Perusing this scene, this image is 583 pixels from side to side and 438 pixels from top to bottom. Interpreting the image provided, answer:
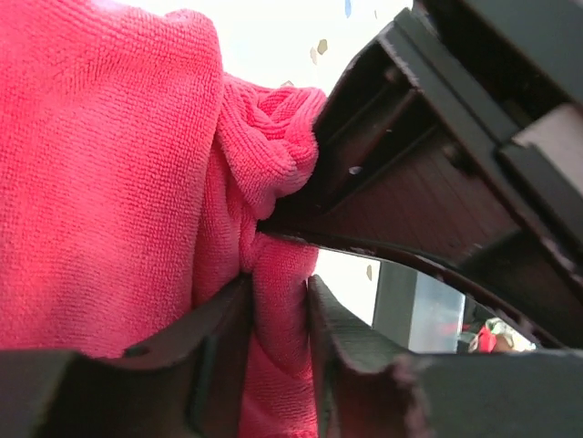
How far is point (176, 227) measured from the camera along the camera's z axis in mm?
105

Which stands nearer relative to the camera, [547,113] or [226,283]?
[547,113]

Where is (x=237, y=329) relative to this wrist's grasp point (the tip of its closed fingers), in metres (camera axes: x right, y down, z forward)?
(-0.010, 0.007, -0.044)

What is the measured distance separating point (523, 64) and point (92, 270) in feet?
0.354

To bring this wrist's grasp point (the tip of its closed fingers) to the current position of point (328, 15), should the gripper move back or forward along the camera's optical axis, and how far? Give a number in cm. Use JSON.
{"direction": "forward", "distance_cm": 6.0}

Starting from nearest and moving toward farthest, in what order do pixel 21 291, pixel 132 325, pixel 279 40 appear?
pixel 21 291, pixel 132 325, pixel 279 40

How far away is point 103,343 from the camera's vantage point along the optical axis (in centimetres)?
9.8

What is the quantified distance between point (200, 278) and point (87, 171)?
4.9cm

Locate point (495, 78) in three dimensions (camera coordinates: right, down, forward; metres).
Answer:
(0.043, -0.031, 0.076)

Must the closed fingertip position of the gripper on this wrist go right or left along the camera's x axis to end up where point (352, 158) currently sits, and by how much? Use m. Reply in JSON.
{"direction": "right", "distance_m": 0.025}

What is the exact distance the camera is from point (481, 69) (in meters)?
0.079

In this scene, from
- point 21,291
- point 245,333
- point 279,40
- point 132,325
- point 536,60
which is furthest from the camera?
point 279,40

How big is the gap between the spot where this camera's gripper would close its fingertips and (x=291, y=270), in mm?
26

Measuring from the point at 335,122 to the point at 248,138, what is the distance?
2.9 cm

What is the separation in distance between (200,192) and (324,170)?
0.131ft

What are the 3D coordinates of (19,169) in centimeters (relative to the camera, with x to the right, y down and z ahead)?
(-6.3, -1.2, 8.0)

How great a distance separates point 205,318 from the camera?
3.71 inches

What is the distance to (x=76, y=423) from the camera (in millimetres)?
34

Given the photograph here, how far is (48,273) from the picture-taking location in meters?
0.086

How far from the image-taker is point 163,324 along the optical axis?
10.8 centimetres

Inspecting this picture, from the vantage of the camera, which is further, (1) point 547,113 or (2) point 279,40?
(2) point 279,40

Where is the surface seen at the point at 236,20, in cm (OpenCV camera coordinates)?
(-2.5, -8.4, 14.6)

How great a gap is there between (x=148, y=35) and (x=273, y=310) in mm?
91

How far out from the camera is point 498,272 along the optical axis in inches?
2.93

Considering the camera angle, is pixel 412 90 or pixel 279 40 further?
pixel 279 40

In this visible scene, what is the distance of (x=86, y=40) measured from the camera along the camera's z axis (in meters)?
0.082

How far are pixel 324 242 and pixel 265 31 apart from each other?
11.0 cm
